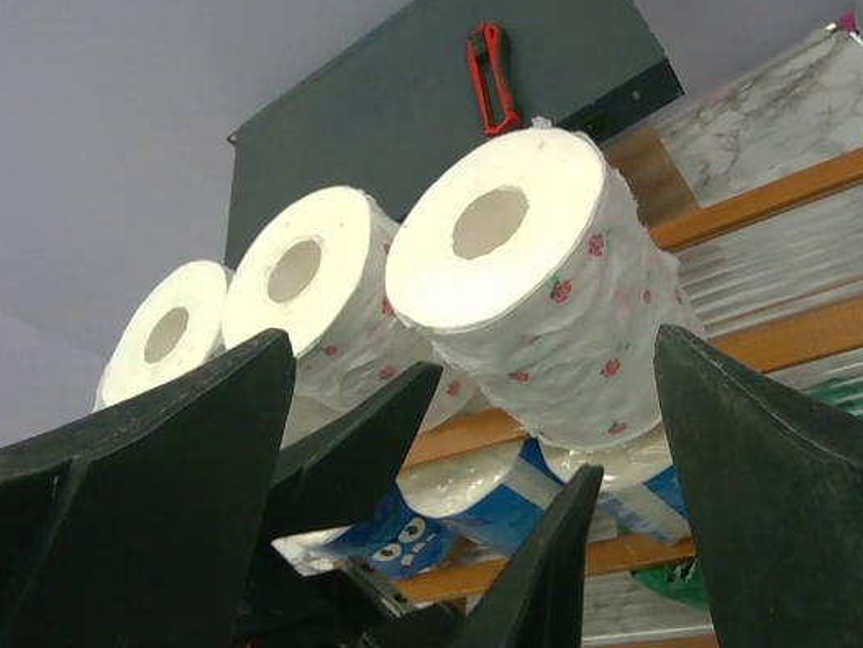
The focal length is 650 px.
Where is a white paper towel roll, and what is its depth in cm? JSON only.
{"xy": [527, 269], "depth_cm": 24.1}
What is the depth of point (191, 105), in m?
0.749
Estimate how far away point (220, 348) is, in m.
0.358
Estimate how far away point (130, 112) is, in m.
0.745
